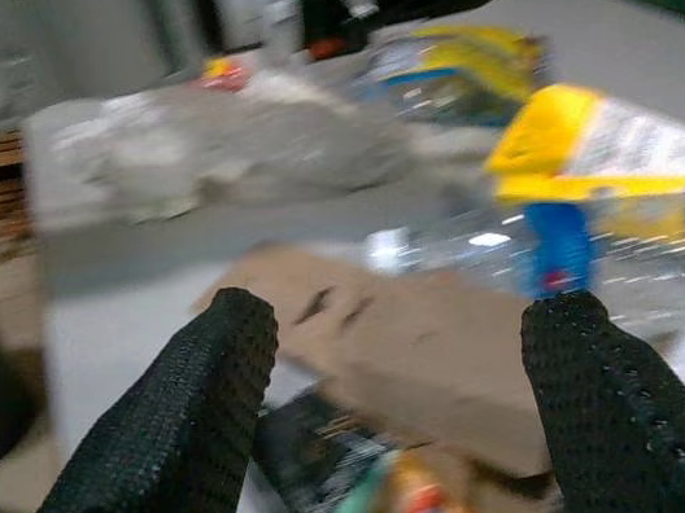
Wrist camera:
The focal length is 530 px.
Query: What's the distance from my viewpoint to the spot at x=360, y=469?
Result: 5.9 in
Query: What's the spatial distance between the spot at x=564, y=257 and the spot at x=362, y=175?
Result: 5.0 in
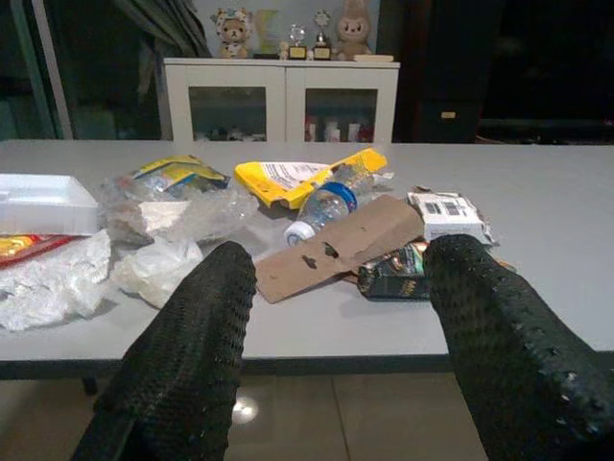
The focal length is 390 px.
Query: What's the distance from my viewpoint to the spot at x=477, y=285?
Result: 3.0 in
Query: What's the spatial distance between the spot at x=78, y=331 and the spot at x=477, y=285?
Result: 10.9 in
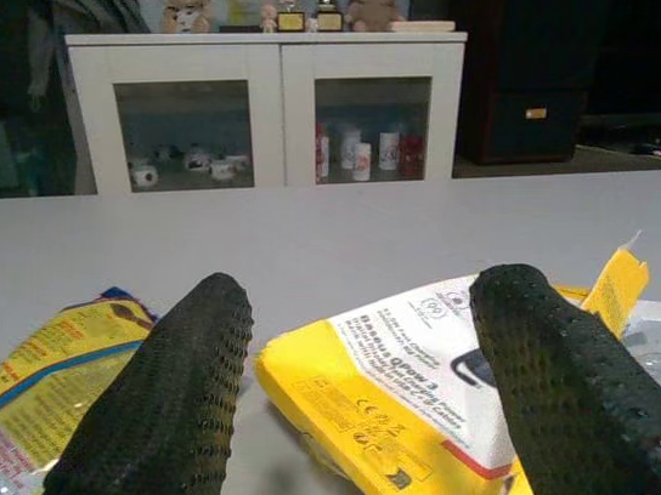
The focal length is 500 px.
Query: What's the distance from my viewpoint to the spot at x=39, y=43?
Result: 46.1 in
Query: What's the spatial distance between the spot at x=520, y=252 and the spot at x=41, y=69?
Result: 49.0 in
